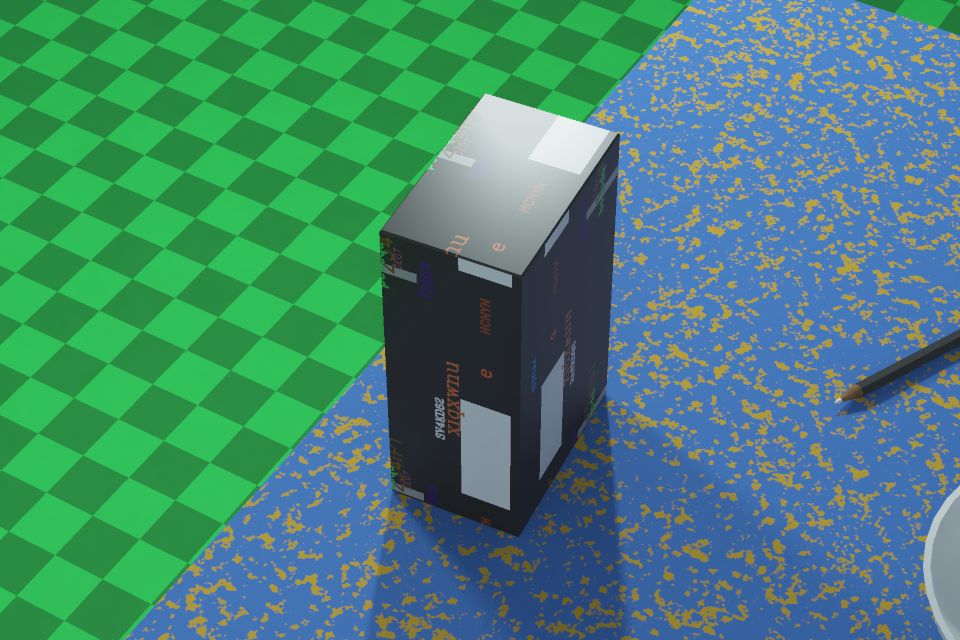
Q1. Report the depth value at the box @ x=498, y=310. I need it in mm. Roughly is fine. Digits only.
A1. 873

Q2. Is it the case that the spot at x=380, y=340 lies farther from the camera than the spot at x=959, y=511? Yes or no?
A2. Yes

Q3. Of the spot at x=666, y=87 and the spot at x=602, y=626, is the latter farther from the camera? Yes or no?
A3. No

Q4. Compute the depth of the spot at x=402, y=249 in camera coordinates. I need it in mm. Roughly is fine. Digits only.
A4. 874

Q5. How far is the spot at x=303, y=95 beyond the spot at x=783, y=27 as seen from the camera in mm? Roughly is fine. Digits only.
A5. 939

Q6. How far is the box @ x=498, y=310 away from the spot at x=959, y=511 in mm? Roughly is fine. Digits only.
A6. 219

